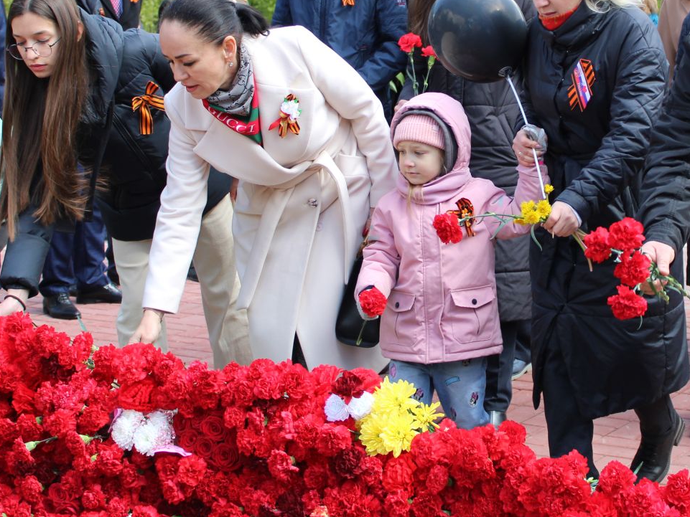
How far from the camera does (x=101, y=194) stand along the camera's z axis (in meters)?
5.09

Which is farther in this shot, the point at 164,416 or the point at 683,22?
the point at 683,22

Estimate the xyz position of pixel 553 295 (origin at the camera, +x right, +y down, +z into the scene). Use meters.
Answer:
(0.63, 0.11, 3.97)

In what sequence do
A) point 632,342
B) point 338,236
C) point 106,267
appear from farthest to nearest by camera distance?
point 106,267
point 338,236
point 632,342

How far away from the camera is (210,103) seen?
14.1ft

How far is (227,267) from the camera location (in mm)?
5204

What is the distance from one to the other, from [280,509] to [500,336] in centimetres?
127

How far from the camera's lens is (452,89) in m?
5.14

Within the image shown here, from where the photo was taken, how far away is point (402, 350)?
4.31 m

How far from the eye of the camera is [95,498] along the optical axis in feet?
11.9

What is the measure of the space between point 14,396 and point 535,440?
2.09 meters

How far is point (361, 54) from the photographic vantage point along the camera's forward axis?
6891 millimetres

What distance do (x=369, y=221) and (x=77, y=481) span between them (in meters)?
1.39

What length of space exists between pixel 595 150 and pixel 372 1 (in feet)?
10.2

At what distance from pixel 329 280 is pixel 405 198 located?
414mm

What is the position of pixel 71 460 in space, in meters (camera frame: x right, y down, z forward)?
(-0.76, 0.56, 3.78)

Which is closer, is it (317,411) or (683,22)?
(317,411)

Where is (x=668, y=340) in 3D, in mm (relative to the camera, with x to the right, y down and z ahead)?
(965, 246, 3891)

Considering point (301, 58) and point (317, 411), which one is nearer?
point (317, 411)

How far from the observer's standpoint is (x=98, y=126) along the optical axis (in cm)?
479

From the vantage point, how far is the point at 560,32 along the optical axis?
3948 mm

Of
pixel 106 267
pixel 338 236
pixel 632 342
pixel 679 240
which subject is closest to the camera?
pixel 679 240

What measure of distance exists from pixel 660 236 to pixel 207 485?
1344mm
